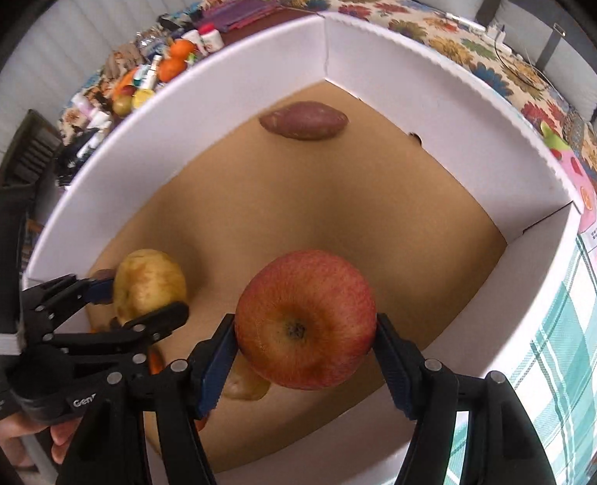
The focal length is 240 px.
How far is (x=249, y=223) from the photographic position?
21.1cm

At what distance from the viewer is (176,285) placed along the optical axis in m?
0.16

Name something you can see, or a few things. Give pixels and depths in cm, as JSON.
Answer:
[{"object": "sweet potato", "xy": [303, 120], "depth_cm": 20.6}, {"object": "red apple", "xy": [306, 319], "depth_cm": 8.7}]

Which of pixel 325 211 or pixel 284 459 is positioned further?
pixel 325 211

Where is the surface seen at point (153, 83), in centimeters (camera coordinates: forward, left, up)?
(36.5, 31.8, 35.3)

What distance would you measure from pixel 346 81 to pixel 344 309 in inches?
10.48

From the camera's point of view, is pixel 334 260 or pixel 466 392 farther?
pixel 334 260

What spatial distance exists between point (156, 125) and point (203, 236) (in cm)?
12.1

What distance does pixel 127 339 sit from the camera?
98 millimetres

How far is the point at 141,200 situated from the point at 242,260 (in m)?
0.15

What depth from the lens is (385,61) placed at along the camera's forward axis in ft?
0.55

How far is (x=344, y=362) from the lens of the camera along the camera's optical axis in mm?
83

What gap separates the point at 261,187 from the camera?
22.0 centimetres

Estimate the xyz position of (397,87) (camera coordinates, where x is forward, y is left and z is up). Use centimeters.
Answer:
(18.2, -9.4, 15.3)

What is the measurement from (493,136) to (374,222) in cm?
13.1

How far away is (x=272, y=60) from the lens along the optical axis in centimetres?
19.8

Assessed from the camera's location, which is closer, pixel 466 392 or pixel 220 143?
pixel 466 392

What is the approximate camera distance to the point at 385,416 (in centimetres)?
10.5
